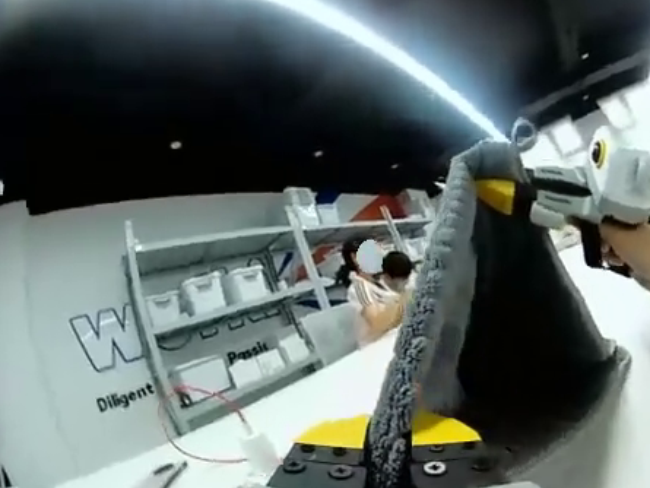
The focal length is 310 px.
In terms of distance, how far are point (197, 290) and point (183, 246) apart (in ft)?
1.249

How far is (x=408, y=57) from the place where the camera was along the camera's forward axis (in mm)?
2131

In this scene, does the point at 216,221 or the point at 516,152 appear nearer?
the point at 516,152

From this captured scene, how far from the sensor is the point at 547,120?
420.4cm

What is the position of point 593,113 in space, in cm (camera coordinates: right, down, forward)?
(460.5, -260.2, 361.2)

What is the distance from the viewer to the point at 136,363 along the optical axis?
2001 millimetres

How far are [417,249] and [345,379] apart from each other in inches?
136.74

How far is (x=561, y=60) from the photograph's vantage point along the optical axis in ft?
8.432

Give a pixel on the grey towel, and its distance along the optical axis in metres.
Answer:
(494, 322), 0.259 metres

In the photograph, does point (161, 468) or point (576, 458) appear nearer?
point (576, 458)

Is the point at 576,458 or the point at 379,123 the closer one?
the point at 576,458

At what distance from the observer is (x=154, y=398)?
1950mm

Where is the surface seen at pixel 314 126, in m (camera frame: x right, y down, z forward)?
(-0.140, -1.204, 3.024)

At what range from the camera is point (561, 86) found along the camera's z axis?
3.166m

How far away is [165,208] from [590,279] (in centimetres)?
319.1

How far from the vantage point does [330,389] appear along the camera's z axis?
0.717 m

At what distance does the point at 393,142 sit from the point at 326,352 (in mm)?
3054

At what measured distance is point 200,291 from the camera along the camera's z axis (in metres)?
2.021
